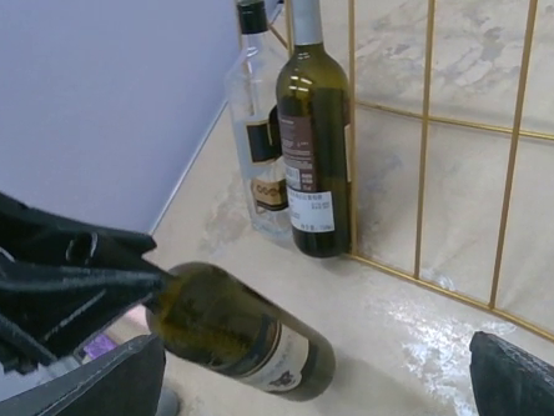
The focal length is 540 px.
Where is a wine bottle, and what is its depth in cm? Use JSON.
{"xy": [313, 83], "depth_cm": 51.5}
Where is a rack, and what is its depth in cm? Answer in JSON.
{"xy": [485, 306], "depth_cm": 52.7}
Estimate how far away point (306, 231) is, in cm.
59.4
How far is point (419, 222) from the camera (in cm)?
59.9
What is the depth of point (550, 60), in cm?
58.0
